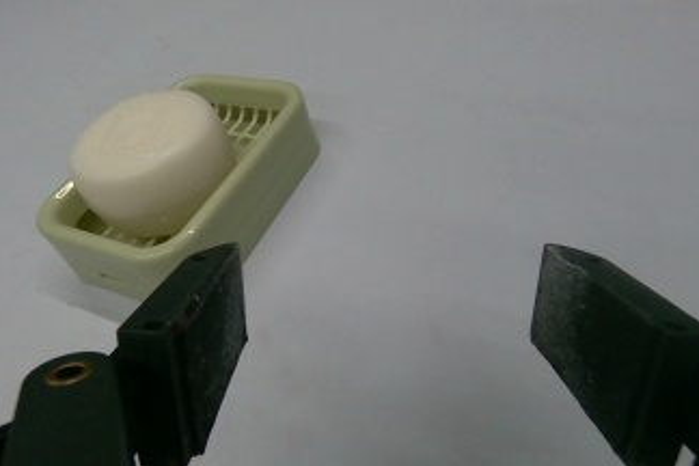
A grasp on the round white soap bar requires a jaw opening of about 6.3 centimeters.
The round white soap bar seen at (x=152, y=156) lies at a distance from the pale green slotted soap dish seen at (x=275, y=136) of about 5.4 centimeters.
